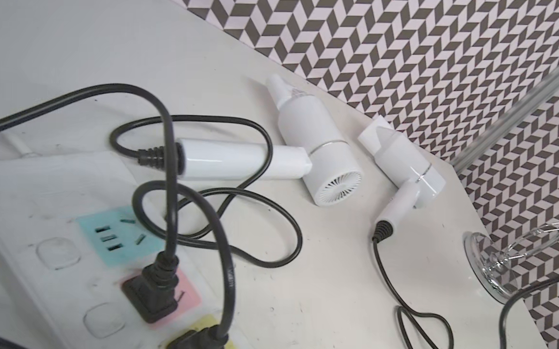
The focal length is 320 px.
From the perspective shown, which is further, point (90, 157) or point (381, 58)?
point (381, 58)

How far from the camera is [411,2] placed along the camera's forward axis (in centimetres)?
55.8

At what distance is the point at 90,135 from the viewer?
0.30 metres

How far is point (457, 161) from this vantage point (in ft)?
2.95

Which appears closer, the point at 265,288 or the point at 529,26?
the point at 265,288

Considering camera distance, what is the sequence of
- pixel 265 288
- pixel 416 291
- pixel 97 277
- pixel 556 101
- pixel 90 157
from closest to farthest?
pixel 97 277
pixel 90 157
pixel 265 288
pixel 416 291
pixel 556 101

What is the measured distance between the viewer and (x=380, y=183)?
0.53 metres

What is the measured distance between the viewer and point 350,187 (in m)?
0.41

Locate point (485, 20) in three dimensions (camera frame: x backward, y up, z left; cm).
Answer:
(-59.8, 28.1, -39.9)

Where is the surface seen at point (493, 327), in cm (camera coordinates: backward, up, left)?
(-44.5, -23.4, -34.9)

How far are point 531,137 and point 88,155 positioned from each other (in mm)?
918

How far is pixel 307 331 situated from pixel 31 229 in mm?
204

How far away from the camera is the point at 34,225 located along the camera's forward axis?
0.692 feet

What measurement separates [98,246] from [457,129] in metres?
0.84

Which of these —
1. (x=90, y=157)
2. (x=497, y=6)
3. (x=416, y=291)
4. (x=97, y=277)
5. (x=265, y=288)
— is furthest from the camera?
(x=497, y=6)

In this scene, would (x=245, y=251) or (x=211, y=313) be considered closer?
(x=211, y=313)

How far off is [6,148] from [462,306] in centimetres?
53.0

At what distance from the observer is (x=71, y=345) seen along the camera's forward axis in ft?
0.59

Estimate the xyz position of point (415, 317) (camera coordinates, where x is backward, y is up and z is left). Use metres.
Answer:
(-0.369, -0.172, -0.172)

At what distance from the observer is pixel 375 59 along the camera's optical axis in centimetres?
62.4

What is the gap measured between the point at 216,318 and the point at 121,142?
0.17m

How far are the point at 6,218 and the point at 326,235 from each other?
268mm

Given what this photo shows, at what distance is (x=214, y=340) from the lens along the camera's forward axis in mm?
182
